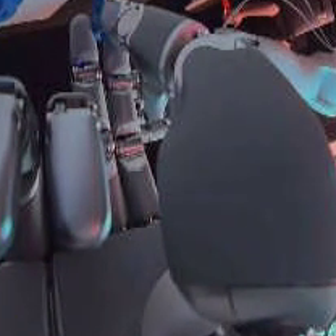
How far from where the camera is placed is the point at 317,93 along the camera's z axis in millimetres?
403

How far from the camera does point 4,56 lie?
0.293 meters

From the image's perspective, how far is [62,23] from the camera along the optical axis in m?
0.404

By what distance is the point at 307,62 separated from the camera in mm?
385

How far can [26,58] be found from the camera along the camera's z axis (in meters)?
0.346

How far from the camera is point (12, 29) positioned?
278 mm

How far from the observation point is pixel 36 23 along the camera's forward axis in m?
0.320

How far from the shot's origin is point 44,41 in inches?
14.84
